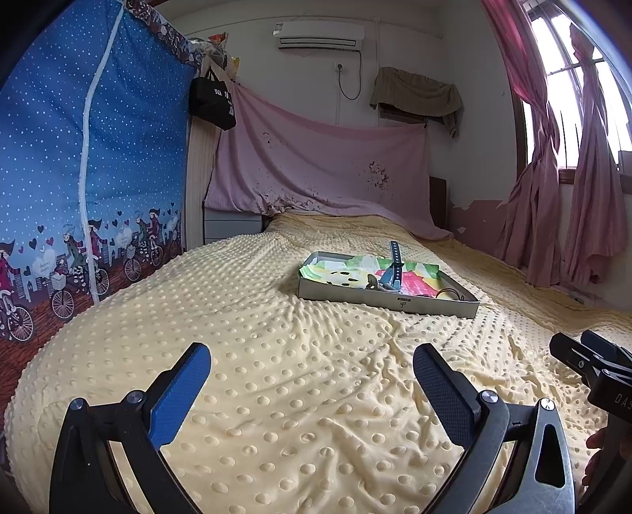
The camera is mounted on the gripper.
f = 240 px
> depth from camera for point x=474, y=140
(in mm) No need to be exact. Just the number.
1317
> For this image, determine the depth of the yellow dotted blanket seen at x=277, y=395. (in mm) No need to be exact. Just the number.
207
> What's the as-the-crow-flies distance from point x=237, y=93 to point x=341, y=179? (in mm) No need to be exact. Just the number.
1165
